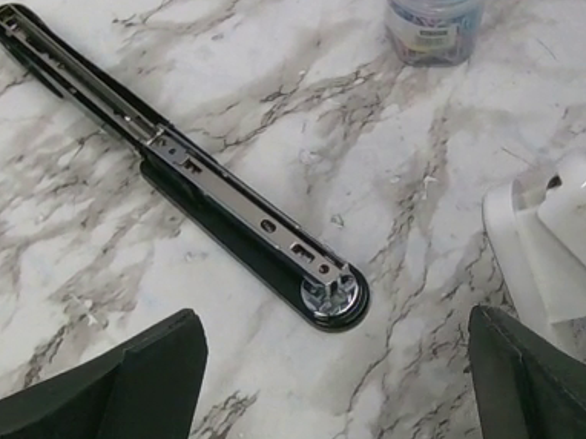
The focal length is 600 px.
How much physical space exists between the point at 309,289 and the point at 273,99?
0.13m

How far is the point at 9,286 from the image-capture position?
338mm

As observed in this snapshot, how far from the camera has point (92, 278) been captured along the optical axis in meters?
0.34

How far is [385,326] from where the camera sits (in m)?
0.30

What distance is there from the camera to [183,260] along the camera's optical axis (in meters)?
0.33

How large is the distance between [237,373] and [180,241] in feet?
0.27

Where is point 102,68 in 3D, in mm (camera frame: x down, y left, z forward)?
(-95, 119, 397)

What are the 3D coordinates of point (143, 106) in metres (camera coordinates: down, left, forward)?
(-0.062, 0.082, 0.347)

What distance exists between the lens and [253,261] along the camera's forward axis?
32.1 cm

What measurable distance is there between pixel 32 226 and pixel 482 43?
29.0 centimetres

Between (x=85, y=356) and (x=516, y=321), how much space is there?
25.0 cm

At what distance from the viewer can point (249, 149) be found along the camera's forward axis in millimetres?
359

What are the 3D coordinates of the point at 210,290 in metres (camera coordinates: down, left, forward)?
(0.038, 0.043, 0.324)

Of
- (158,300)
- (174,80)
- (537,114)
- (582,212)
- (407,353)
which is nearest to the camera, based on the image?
(582,212)

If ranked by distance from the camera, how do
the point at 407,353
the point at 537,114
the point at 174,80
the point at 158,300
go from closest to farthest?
1. the point at 407,353
2. the point at 158,300
3. the point at 537,114
4. the point at 174,80

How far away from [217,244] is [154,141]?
0.07 m

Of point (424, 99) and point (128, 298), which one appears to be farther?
point (424, 99)

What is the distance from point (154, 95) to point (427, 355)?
22.6 centimetres

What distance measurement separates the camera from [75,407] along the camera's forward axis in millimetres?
89

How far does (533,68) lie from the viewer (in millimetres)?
363

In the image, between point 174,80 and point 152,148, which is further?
point 174,80

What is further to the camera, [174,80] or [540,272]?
[174,80]

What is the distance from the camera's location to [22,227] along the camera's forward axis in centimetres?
35.3
